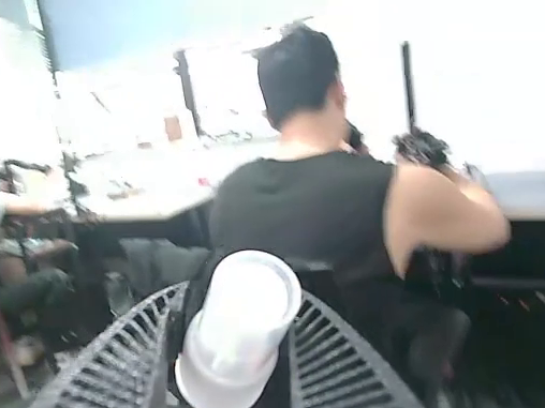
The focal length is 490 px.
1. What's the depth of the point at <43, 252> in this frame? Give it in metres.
2.025 metres
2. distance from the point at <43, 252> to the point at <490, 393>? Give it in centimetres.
175.0 centimetres
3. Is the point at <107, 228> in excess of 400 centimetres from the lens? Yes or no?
no
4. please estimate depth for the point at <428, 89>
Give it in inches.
77.0 inches
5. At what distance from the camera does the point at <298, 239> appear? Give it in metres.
0.777 metres
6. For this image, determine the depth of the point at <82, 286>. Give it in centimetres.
207.8 centimetres
